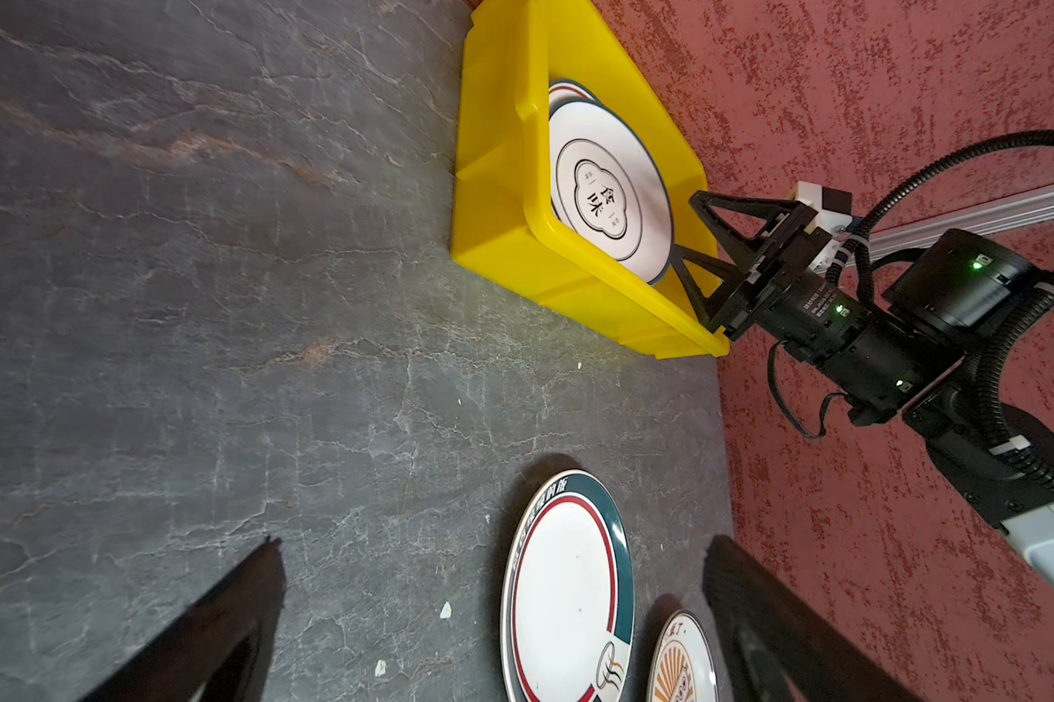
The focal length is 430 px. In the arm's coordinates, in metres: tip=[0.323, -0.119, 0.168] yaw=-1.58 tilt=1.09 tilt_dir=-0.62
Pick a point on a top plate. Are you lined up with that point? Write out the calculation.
Top plate: pixel (569, 581)
Where the gripper would land if lowered vertically: (240, 519)
Error right in the image ≈ 0.257 m
Error up in the image ≈ -0.058 m
Image right, in the arm's axes = (cos(yaw), sin(yaw)) = (cos(-1.58), sin(-1.58)) = (-0.009, -1.000)
Image up, in the arm's axes = (-sin(yaw), cos(yaw)) = (1.000, -0.009)
Move = error right × image right + error up × image up = 0.257 × (-0.009, -1.000) + (-0.058) × (1.000, -0.009) = (-0.060, -0.256) m
Target = tip + move = (0.323, -0.119) + (-0.060, -0.256) = (0.263, -0.375) m
Length of the move = √((-0.060)² + (-0.256)²) = 0.263 m
Lined up (within 0.02 m)? 0.263 ≥ 0.02, so no
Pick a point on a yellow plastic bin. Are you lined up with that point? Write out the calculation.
Yellow plastic bin: pixel (539, 37)
Where the gripper would land if lowered vertically: (240, 519)
Error right in the image ≈ 0.102 m
Error up in the image ≈ 0.284 m
Image right, in the arm's axes = (cos(yaw), sin(yaw)) = (cos(-1.58), sin(-1.58)) = (-0.009, -1.000)
Image up, in the arm's axes = (-sin(yaw), cos(yaw)) = (1.000, -0.009)
Move = error right × image right + error up × image up = 0.102 × (-0.009, -1.000) + 0.284 × (1.000, -0.009) = (0.283, -0.105) m
Target = tip + move = (0.323, -0.119) + (0.283, -0.105) = (0.606, -0.224) m
Length of the move = √(0.283² + (-0.105)²) = 0.302 m
Lined up (within 0.02 m)? 0.302 ≥ 0.02, so no
